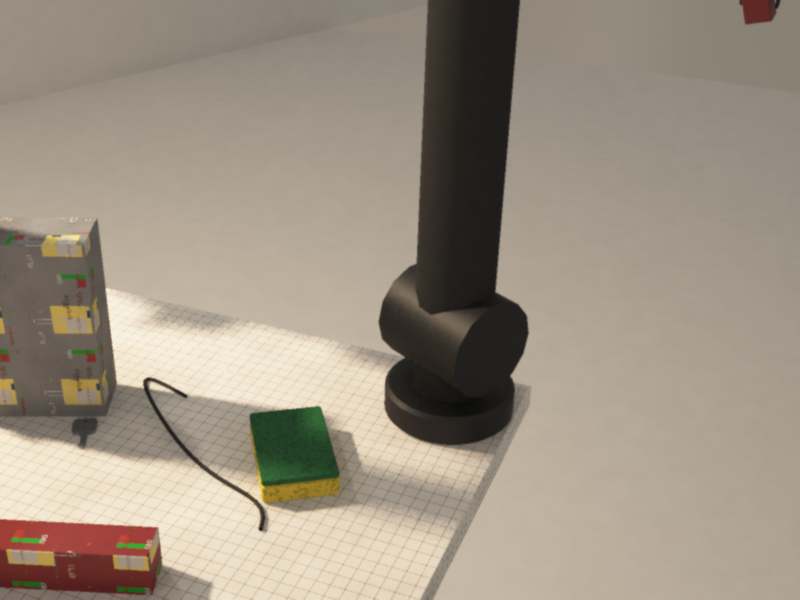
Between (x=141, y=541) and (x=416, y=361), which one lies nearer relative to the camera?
(x=141, y=541)

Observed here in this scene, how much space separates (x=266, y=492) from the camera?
40.74 inches

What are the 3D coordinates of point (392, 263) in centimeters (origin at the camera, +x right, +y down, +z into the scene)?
(-2.3, -11.3, 342.0)

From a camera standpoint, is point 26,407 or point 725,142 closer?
point 26,407

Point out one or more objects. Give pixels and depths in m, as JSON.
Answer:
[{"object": "key", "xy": [84, 429], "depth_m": 1.130}]

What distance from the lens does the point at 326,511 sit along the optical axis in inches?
40.76

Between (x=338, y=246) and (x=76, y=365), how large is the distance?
2404 millimetres

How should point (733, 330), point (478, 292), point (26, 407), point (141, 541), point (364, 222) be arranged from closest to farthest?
point (141, 541)
point (478, 292)
point (26, 407)
point (733, 330)
point (364, 222)

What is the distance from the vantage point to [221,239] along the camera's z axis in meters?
3.53

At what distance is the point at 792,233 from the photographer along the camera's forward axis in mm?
3688

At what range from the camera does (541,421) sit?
106.78 inches

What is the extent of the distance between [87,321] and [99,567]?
0.28 meters

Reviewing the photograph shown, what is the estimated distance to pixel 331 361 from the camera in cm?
126.2

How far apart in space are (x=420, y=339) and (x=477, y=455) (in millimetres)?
133

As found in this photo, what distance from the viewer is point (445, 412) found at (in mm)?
1120

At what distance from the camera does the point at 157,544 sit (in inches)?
37.22

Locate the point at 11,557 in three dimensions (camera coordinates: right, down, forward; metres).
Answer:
(-0.325, 0.215, 0.920)

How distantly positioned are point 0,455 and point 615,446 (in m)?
1.80
